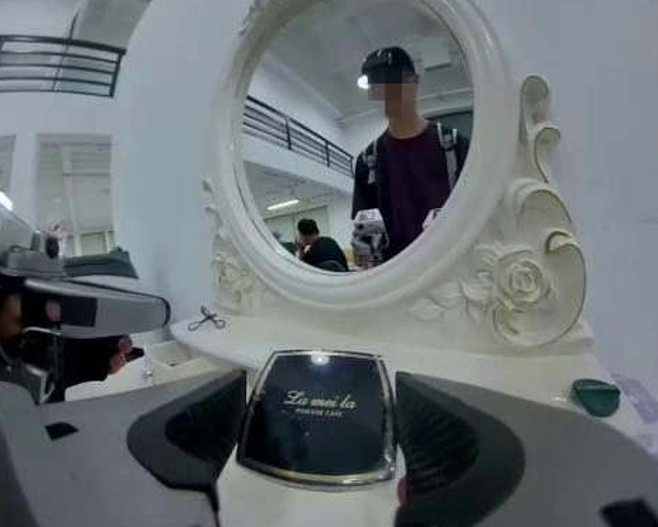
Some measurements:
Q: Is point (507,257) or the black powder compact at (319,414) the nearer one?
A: the black powder compact at (319,414)
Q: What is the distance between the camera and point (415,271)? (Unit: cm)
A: 25.0 cm
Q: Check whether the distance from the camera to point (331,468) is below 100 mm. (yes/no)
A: yes
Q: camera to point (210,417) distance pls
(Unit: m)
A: 0.060 m
